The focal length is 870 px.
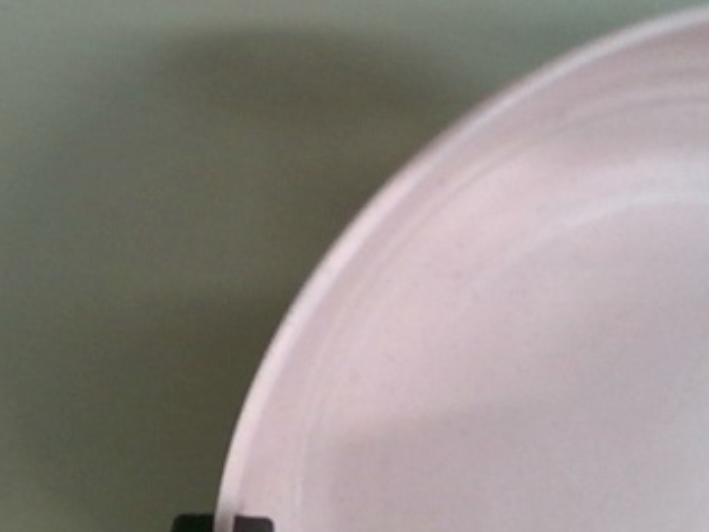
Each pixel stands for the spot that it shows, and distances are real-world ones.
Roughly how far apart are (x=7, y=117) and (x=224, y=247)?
3.23 inches

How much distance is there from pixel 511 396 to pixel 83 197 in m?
0.17

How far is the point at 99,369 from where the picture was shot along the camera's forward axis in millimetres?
300

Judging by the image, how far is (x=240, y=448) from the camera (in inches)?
5.75

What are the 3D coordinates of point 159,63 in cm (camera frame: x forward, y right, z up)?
(27.1, -6.2, 6.4)

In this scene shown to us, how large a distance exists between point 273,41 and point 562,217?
14.6 centimetres

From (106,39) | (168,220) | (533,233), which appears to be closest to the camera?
(533,233)

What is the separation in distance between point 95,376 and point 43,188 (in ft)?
0.23

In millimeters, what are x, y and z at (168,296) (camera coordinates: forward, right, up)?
(296, -65, -10)

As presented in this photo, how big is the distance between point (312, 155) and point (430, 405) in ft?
0.47

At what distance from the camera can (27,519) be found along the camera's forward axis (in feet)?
1.03

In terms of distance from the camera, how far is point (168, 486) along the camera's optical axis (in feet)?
1.05

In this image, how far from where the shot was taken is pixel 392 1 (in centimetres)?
27.9

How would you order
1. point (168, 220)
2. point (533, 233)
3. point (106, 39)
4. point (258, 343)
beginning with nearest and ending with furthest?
point (533, 233)
point (106, 39)
point (168, 220)
point (258, 343)

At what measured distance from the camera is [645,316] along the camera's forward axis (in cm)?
17.4

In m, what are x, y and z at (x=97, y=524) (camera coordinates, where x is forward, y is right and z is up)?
(0.320, -0.098, -0.098)

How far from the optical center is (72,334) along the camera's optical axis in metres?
0.29

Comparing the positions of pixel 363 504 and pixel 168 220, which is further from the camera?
pixel 168 220

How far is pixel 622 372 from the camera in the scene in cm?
17.7

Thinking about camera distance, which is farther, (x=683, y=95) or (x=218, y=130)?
(x=218, y=130)

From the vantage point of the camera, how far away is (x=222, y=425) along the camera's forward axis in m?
0.32

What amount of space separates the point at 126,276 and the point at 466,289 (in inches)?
6.47
